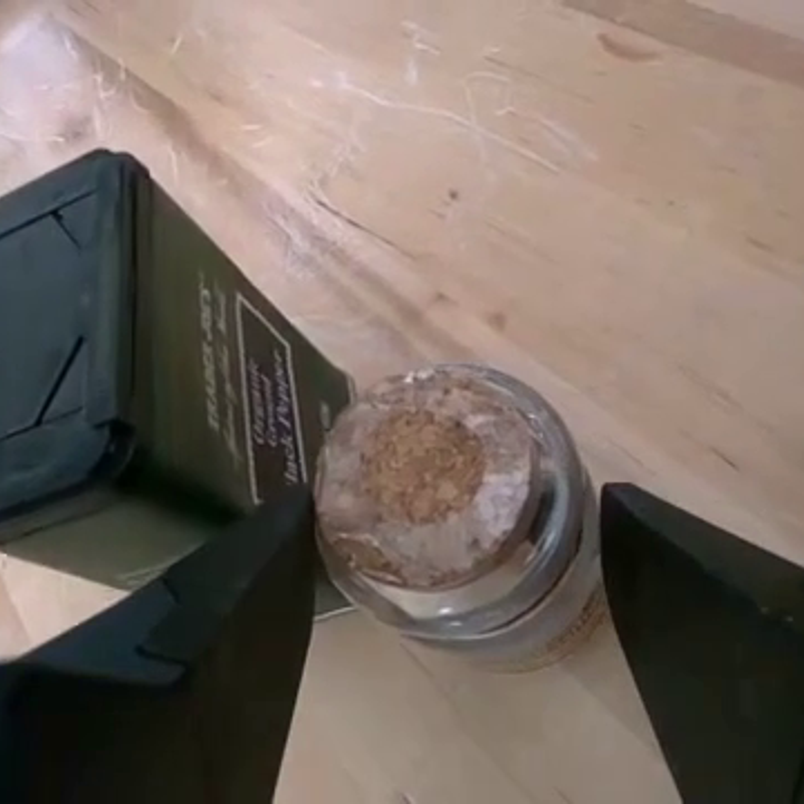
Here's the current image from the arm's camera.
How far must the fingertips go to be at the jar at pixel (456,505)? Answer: It measures 1.7cm.
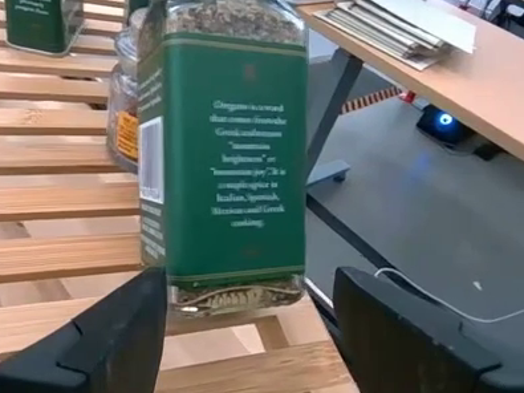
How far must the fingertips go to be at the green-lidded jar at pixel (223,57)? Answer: It measures 6.0cm.
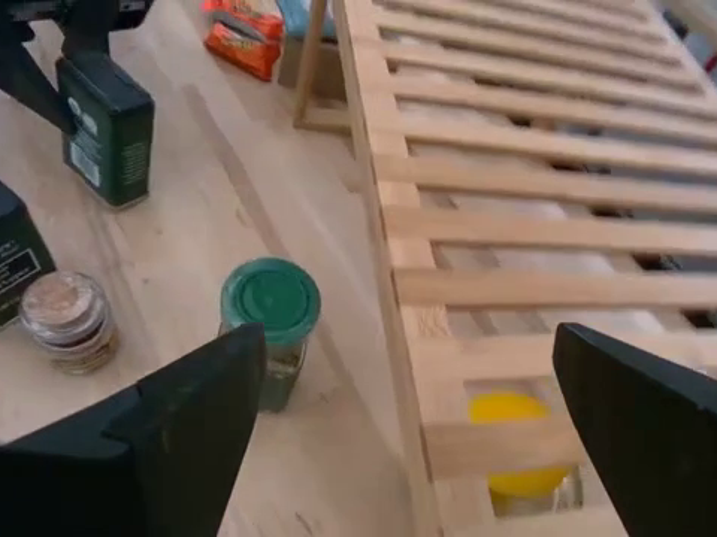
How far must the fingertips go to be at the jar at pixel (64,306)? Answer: It measures 20.8cm.
